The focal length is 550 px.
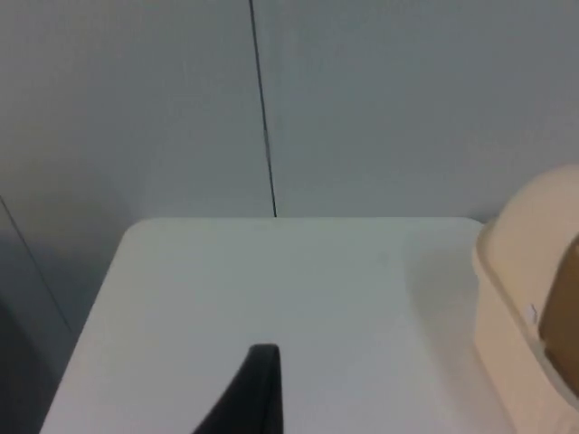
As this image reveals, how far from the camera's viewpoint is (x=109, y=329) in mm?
640

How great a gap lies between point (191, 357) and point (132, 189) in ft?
0.907

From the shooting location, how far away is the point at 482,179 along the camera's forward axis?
732mm

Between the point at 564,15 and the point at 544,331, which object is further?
the point at 564,15

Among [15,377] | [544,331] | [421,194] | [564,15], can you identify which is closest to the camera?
[544,331]

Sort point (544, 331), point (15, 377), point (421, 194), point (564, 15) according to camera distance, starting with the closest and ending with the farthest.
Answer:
point (544, 331) → point (564, 15) → point (421, 194) → point (15, 377)

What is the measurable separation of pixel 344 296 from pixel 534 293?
25.1 centimetres

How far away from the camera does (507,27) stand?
0.591m

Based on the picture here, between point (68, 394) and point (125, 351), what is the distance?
0.070 m

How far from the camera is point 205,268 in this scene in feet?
2.335

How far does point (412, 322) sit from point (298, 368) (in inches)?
5.62

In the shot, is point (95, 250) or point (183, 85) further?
point (95, 250)

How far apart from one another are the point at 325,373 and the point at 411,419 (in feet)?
0.316

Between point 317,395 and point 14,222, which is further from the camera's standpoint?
point 14,222

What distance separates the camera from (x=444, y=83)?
0.639 m

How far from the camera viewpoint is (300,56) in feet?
2.040

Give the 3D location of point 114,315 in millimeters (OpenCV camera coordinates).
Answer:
(-210, 104, 658)

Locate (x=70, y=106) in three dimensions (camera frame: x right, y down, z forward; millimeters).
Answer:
(-270, -146, 678)

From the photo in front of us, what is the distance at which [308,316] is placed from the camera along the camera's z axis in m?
0.642

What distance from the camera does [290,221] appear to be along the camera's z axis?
77.8 centimetres

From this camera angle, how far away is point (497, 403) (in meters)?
0.547

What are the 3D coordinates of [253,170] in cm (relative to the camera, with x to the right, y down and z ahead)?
(-5.2, -7.5, 73.6)

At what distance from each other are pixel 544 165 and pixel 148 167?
1.679ft
